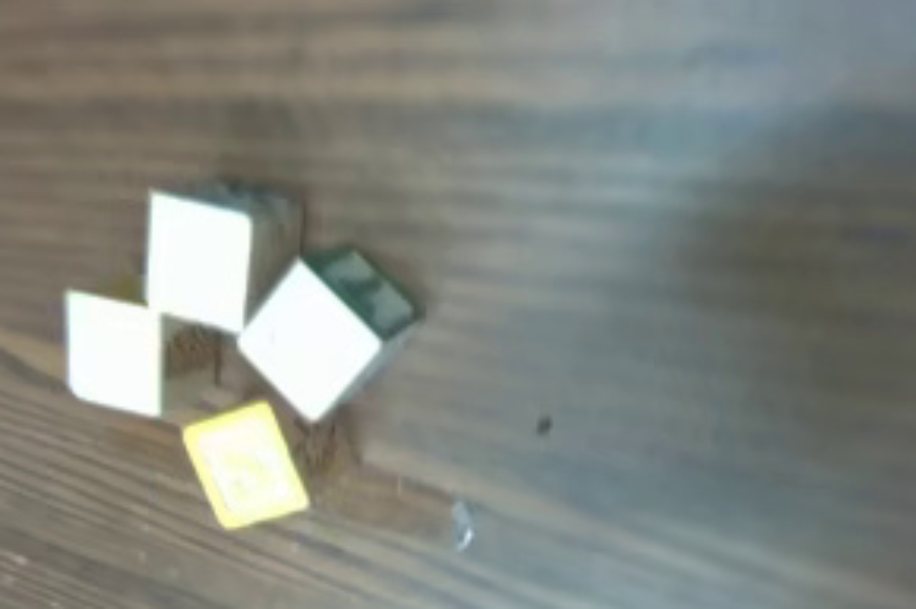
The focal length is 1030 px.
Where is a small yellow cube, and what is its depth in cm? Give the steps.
Pixel: (238, 446)
Edge pixels: (224, 415), (268, 520)
Span in the image = sqrt((268 - 224)**2 + (520 - 415)**2) = 114 px
Real span ~ 3.0 cm
Depth = focal length * real span / span in the image = 1030 * 3.0 / 114 = 27.1 cm
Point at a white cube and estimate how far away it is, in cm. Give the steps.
Pixel: (336, 320)
Edge pixels: (269, 382), (378, 273)
Span in the image = sqrt((378 - 269)**2 + (382 - 273)**2) = 154 px
Real span ~ 4.0 cm
Depth = focal length * real span / span in the image = 1030 * 4.0 / 154 = 26.8 cm
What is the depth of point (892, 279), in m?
0.232
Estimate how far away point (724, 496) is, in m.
0.261
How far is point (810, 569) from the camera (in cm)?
25.8
